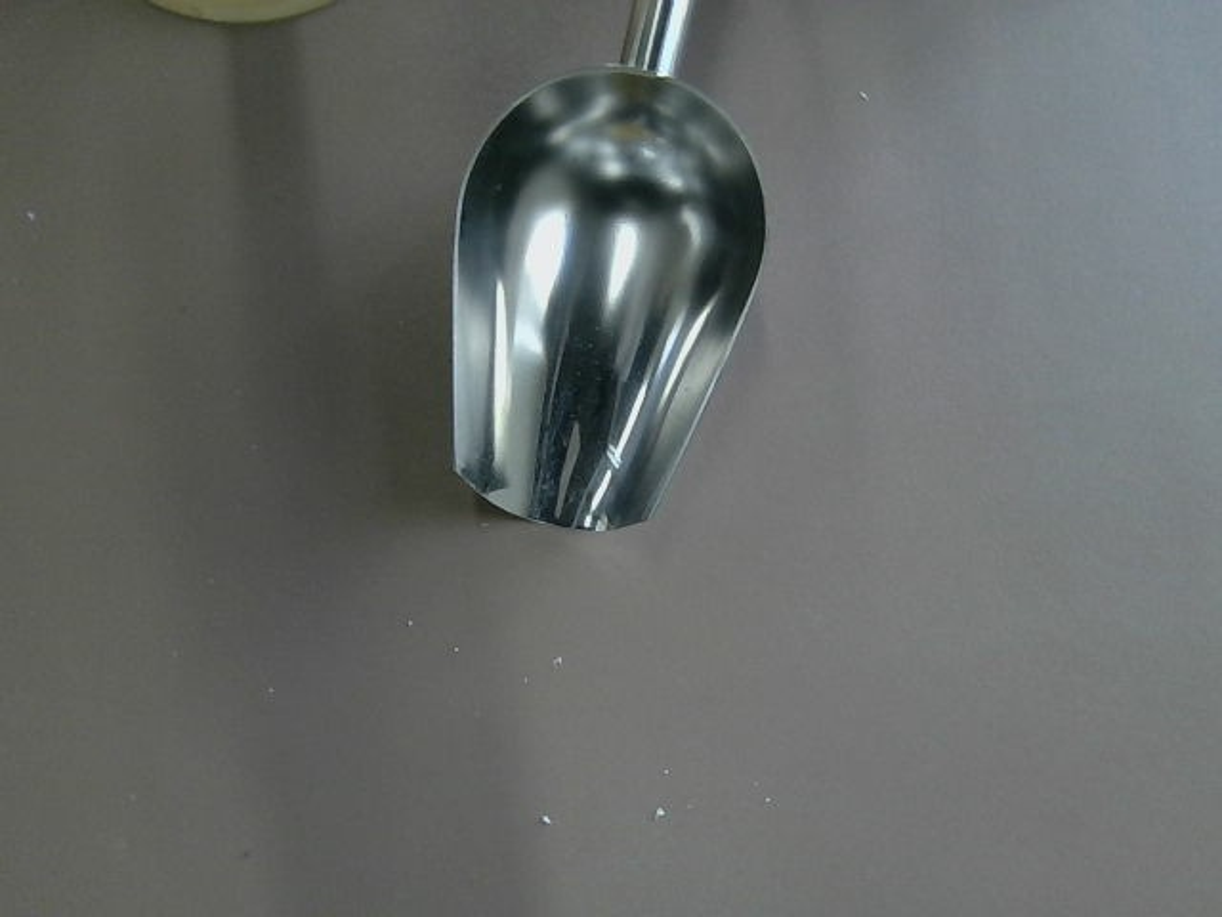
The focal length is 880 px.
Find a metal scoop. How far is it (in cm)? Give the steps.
Location: (608, 249)
Endpoints: (610, 67), (610, 528)
Size in the image = 528 - 67 = 461 px
Actual size ~ 14.4 cm
Distance from the camera = focal length * actual size / size in the image = 880 * 14.4 / 461 = 27.5 cm
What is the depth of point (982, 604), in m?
0.310
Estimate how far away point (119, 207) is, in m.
0.315
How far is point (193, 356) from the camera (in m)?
0.314
